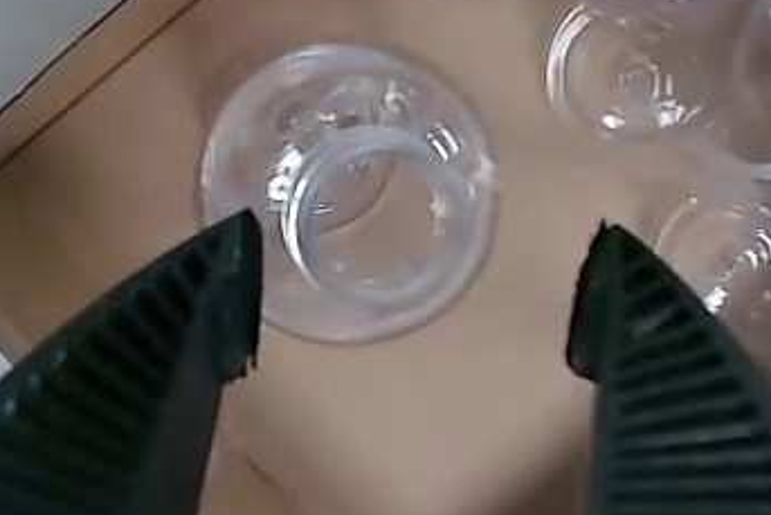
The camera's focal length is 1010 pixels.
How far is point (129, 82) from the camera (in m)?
0.220
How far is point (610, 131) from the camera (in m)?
0.228
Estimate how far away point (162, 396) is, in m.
0.108
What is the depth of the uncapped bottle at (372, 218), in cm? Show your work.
Real size ≈ 6.8 cm
Edge pixels: (277, 58), (432, 317)
Size in the image = √((432 - 277)² + (317 - 58)²) = 302 px
Depth = focal length · real size / size in the image = 1010 · 6.8 / 302 = 22.7 cm
